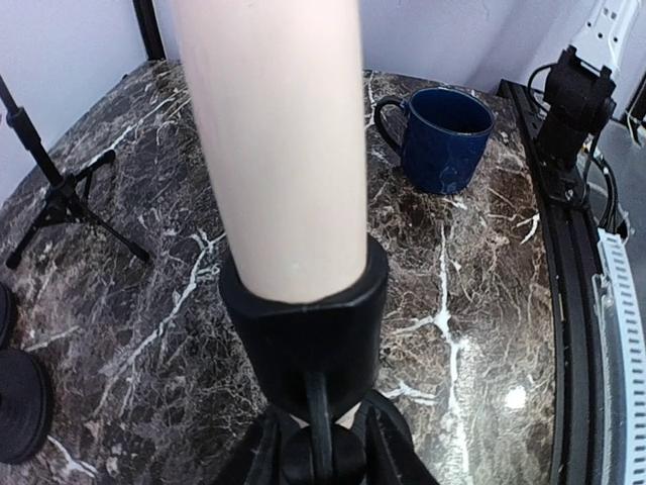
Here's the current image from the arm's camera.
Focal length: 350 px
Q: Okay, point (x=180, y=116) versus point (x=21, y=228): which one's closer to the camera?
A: Pretty sure it's point (x=21, y=228).
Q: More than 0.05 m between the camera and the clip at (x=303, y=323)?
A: Yes.
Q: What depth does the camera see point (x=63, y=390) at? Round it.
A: About 0.23 m.
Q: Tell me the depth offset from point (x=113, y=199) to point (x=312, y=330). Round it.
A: That's about -0.29 m.
